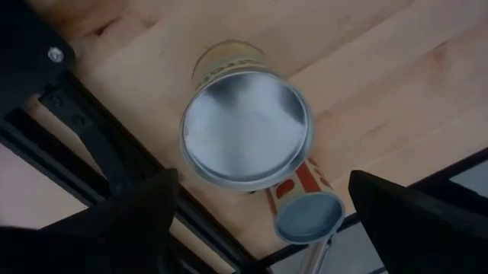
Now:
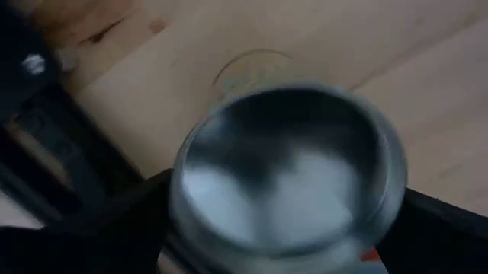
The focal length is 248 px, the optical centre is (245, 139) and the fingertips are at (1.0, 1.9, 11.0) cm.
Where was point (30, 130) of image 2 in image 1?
[51, 107]
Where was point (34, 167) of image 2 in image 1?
[53, 137]
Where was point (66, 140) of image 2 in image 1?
[81, 114]
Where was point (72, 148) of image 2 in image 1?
[86, 120]
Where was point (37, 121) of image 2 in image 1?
[57, 100]
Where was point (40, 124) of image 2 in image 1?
[59, 102]
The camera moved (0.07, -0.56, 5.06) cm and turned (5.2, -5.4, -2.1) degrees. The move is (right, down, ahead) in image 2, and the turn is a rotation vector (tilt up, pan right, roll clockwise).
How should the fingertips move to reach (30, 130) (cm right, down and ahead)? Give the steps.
Match in image 1: (51, 107)
Lens distortion: small
Corrected for the turn = (51, 107) rotated by (-5.2, 5.4, 2.1) degrees = (88, 125)
Disparity in x = 88 - 30 = 58 px
Pixels from centre = 88 - 245 = -157 px
Depth = (focal length · move right - pixels from centre · move ahead) / disparity = (248 · 0.07 - (-157) · 5.06) / 58 = (17.36 - (-794.42)) / 58 = 811.78 / 58 = 14.0 cm
Right of the camera ≈ -12.4 cm
Down from the camera ≈ -0.5 cm
From the fingertips = (right, down, depth) - fingertips = (-12.4, -0.5, 14.0) - (1.0, 1.9, 11.0) = (-13.4, -2.4, 3.0) cm
Would the fingertips close on that exact spot? no
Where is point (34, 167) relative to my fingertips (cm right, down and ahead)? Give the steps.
Match in image 1: (53, 137)
Lens distortion: small
Corrected for the turn = (53, 137) rotated by (-5.2, 5.4, 2.1) degrees = (87, 153)
Disparity in x = 87 - 34 = 53 px
Pixels from centre = 87 - 245 = -158 px
Depth = (focal length · move right - pixels from centre · move ahead) / disparity = (248 · 0.07 - (-158) · 5.06) / 53 = (17.36 - (-799.48)) / 53 = 816.84 / 53 = 15.4 cm
Right of the camera ≈ -13.3 cm
Down from the camera ≈ 1.8 cm
From the fingertips = (right, down, depth) - fingertips = (-13.3, 1.8, 15.4) - (1.0, 1.9, 11.0) = (-14.3, -0.1, 4.4) cm
Would the fingertips close on that exact spot? no
